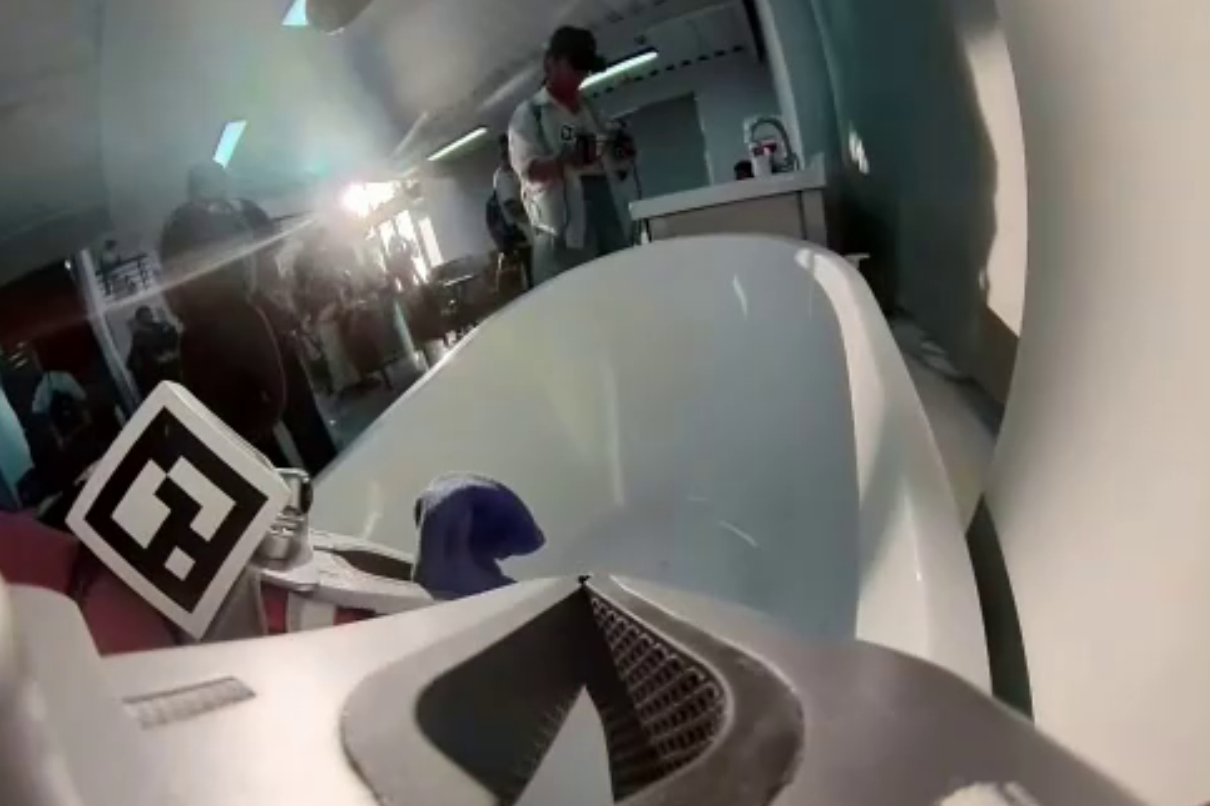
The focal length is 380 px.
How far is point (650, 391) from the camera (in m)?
0.819
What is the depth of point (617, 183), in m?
1.436
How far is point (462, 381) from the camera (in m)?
0.659
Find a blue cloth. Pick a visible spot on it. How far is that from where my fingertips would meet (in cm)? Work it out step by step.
Where the fingertips would meet: at (568, 573), depth: about 10.7 cm
Blue cloth: at (474, 521), depth: about 20.2 cm
Ahead = object depth - fingertip depth = 20.2 - 10.7 = 9.5 cm
Right of the fingertips: about -5.9 cm
Down from the fingertips: about 1.8 cm
Distance = sqrt(ahead^2 + right^2 + down^2) = sqrt(9.5^2 + (-5.9)^2 + 1.8^2) = 11.3 cm
